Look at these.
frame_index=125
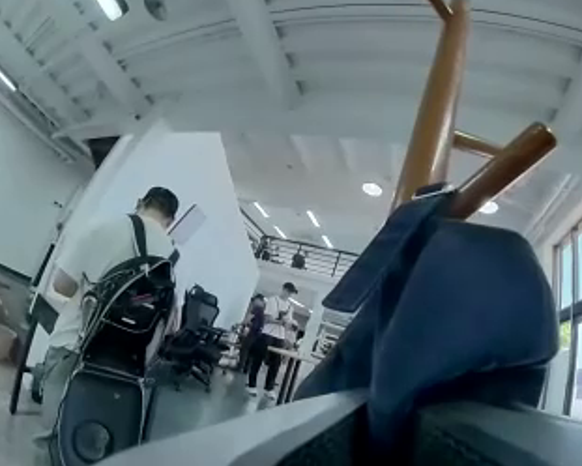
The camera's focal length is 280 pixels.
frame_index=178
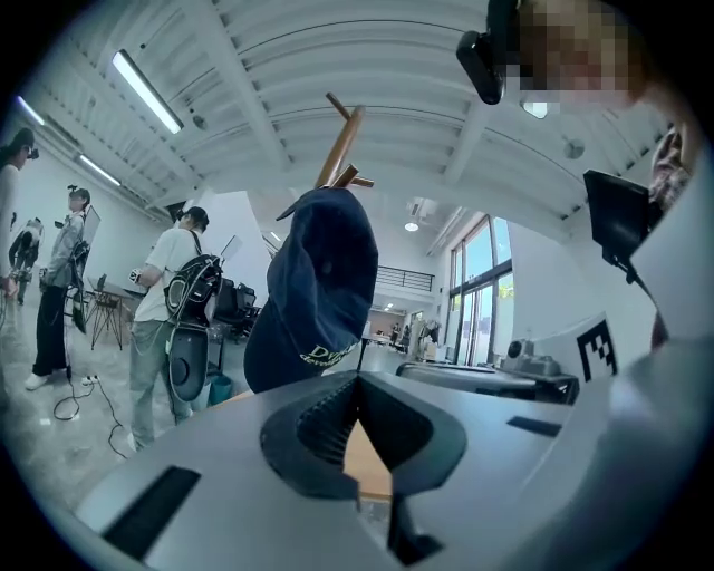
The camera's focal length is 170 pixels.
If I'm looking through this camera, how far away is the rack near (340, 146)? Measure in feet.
Roughly 1 foot.
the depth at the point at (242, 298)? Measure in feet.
Roughly 11 feet.
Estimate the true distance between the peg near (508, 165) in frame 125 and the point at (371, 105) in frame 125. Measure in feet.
Roughly 6 feet.
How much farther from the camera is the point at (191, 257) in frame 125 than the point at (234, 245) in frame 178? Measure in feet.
5 feet.
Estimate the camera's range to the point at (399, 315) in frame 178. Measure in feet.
Roughly 19 feet.
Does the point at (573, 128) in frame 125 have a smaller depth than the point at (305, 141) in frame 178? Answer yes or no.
Yes.
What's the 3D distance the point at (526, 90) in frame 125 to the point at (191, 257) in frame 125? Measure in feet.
Roughly 13 feet.
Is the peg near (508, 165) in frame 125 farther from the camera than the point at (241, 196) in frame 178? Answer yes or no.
No.
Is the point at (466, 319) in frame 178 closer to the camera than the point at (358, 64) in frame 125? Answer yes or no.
No.
